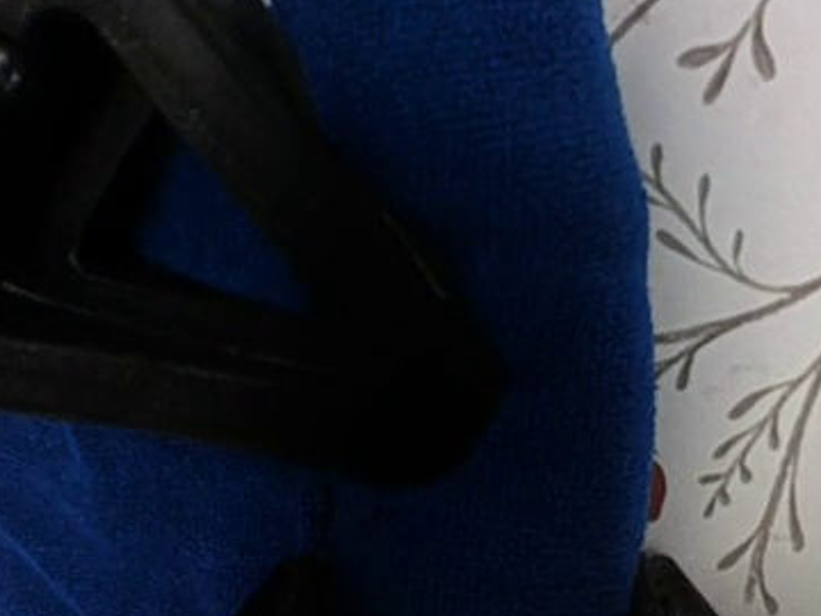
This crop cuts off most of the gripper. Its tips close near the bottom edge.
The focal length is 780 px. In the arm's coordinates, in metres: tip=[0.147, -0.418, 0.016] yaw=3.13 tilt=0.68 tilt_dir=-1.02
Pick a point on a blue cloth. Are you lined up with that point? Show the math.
Blue cloth: pixel (94, 550)
Going straight down, the gripper lands at: (476, 592)
Error right in the picture ≈ -0.073 m
Error up in the picture ≈ -0.008 m (measured in the arm's xy plane; from this camera angle, the point appears above the landing spot)
Picture right, in the arm's axes = (cos(yaw), sin(yaw)) = (cos(3.13), sin(3.13)) = (-1.000, 0.012)
Picture up, in the arm's axes = (-sin(yaw), cos(yaw)) = (-0.012, -1.000)
Move = error right × picture right + error up × picture up = -0.073 × (-1.000, 0.012) + (-0.008) × (-0.012, -1.000) = (0.073, 0.007) m
Target = tip + move = (0.147, -0.418) + (0.073, 0.007) = (0.220, -0.411) m
Length of the move = √(0.073² + 0.007²) = 0.073 m
Lined up (within 0.02 m)? 0.073 ≥ 0.02, so no
